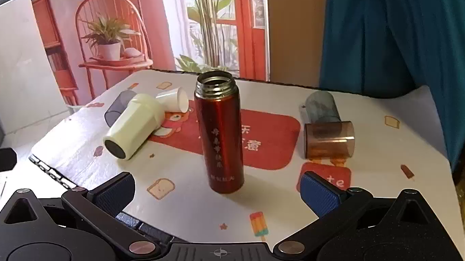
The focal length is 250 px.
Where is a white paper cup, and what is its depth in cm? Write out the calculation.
Location: (173, 100)
Opposite edges: (170, 90), (175, 112)
Size in the image = √((175 − 170)² + (112 − 90)²) = 23 px
Physical size ≈ 5.5 cm
Distance = focal length × physical size ÷ size in the image = 250 × 5.5 ÷ 23 = 59.8 cm
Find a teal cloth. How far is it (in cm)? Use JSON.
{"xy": [403, 7], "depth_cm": 36.1}
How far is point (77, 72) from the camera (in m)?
1.229
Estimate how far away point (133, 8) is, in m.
0.949
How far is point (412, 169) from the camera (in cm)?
37.6
